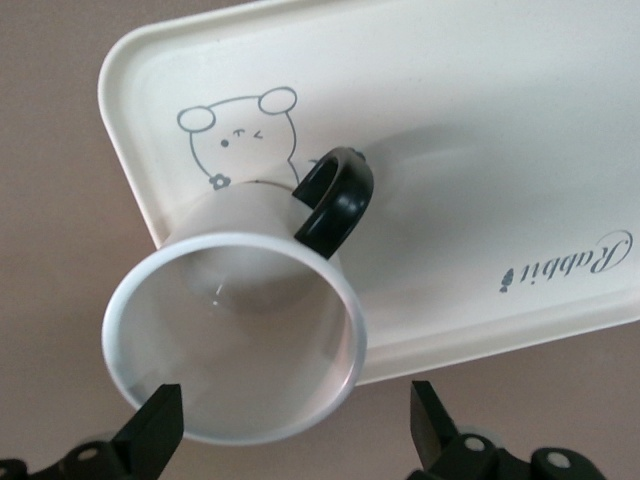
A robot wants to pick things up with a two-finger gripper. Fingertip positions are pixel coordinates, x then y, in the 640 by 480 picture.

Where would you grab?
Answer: [[216, 273], [301, 155]]

